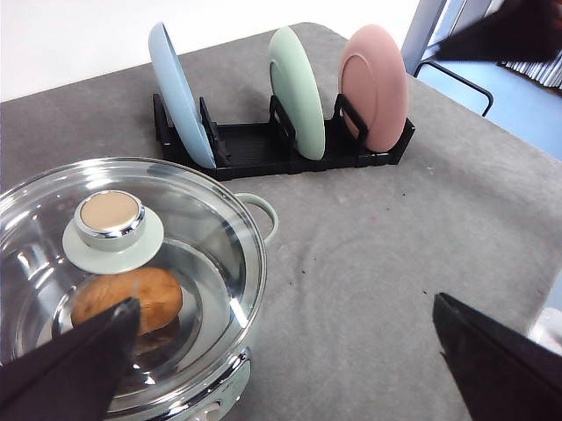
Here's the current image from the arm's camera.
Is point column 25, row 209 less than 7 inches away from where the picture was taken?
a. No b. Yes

a

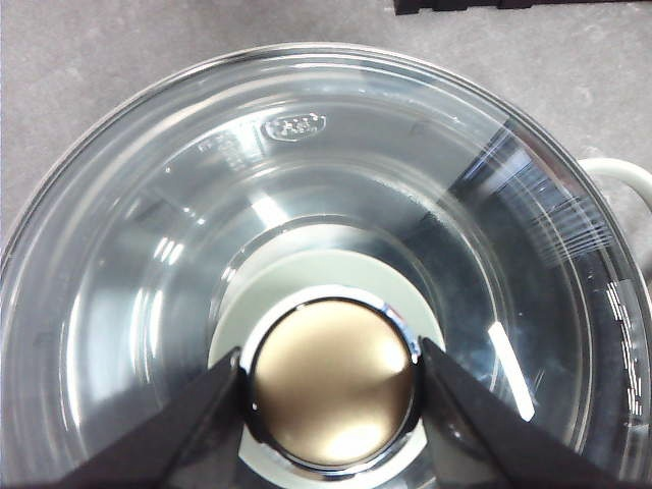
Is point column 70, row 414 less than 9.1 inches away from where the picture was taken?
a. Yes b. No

a

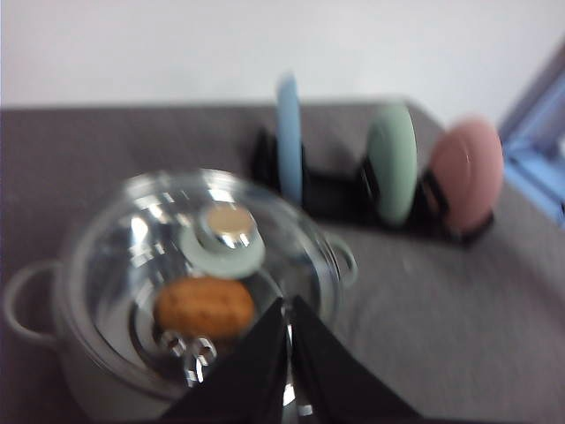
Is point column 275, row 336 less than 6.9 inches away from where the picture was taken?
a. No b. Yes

b

